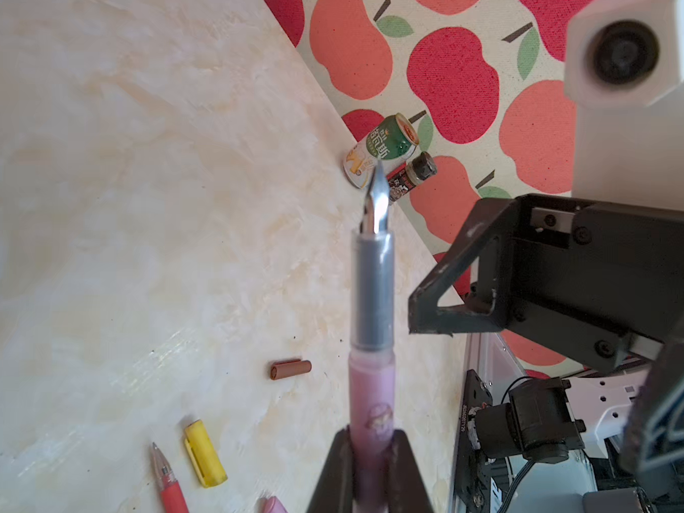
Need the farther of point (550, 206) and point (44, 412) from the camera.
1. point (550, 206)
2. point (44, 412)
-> 2
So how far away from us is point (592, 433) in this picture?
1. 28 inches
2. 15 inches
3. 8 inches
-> 2
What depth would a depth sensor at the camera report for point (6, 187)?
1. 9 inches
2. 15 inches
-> 1
